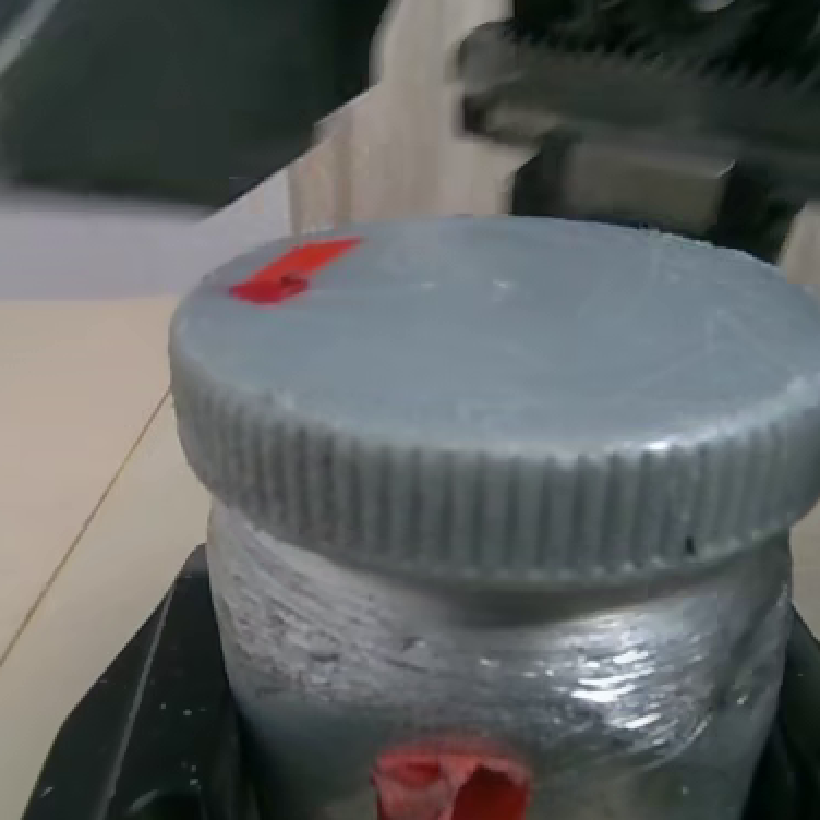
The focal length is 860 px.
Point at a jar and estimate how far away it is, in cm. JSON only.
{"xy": [439, 611], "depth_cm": 5.4}
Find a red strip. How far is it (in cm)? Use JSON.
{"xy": [284, 280], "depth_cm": 6.6}
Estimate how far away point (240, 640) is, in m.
0.06
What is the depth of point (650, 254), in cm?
7.3
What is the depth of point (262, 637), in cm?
6.0
